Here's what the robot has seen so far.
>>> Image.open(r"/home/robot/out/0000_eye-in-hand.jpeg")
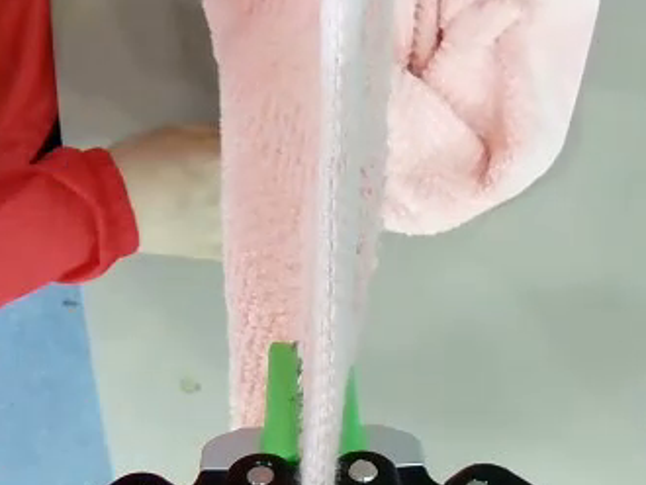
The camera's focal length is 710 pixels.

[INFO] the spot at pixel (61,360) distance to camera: 1802 millimeters.
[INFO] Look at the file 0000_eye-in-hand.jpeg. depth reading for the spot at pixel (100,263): 450 millimeters.
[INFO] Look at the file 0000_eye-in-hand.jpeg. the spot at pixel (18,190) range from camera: 417 millimeters.
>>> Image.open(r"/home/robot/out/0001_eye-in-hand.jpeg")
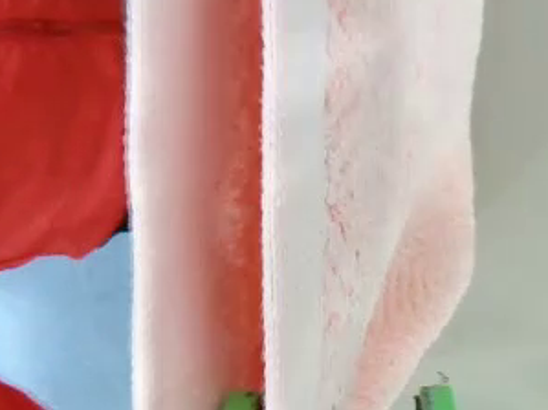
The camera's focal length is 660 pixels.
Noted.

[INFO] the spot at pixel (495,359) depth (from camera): 519 millimeters.
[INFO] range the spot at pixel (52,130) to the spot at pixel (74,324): 1438 millimeters.
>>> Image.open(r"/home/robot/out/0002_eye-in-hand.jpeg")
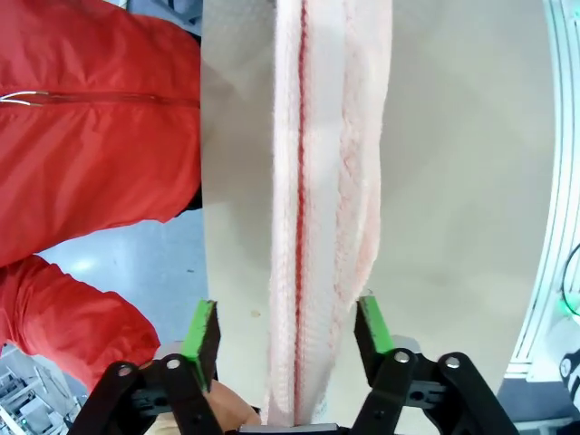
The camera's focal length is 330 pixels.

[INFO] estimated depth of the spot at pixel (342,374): 585 millimeters.
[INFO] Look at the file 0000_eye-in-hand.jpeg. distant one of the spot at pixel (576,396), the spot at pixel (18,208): The spot at pixel (576,396).
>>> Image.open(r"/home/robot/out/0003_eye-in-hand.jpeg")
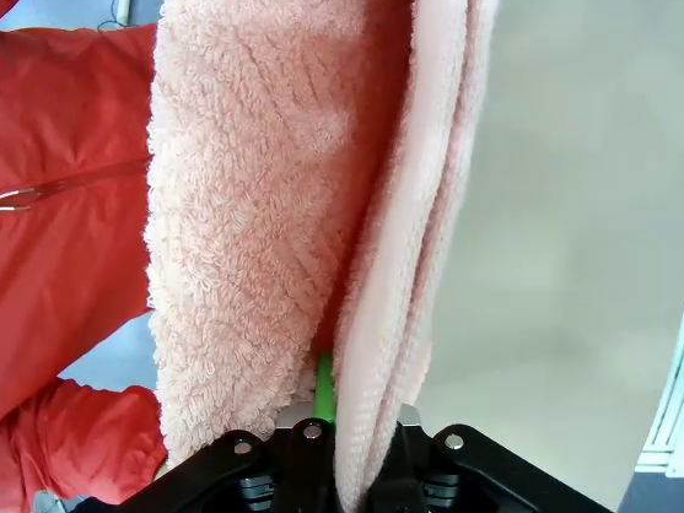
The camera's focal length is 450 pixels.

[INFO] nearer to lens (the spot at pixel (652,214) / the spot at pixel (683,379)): The spot at pixel (652,214).
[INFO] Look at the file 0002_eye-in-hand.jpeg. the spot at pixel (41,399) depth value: 3187 millimeters.
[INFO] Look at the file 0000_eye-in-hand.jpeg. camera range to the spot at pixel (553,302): 513 millimeters.
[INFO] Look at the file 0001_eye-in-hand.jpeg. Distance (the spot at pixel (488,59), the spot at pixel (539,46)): 41 millimeters.
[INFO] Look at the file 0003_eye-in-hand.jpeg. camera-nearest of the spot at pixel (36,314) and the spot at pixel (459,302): The spot at pixel (36,314).
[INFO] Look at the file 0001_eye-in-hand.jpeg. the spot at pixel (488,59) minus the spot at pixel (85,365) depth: -1403 millimeters.
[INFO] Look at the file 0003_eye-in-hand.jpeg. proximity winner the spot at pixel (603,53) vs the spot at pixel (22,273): The spot at pixel (22,273).
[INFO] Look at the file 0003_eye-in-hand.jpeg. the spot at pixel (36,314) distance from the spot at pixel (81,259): 73 millimeters.
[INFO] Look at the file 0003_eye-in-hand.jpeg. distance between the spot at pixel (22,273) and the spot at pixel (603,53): 636 millimeters.
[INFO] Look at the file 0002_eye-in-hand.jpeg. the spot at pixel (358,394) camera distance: 583 millimeters.
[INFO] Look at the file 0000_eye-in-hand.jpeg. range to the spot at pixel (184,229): 481 millimeters.
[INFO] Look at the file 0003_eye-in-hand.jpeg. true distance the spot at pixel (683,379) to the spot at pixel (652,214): 354 millimeters.
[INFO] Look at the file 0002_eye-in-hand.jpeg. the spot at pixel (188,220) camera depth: 1665 millimeters.
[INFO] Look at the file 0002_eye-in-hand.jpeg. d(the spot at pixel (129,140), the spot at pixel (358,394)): 605 millimeters.
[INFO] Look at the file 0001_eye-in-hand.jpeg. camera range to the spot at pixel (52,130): 547 millimeters.
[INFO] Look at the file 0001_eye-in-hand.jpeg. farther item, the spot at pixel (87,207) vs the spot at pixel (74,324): The spot at pixel (74,324).
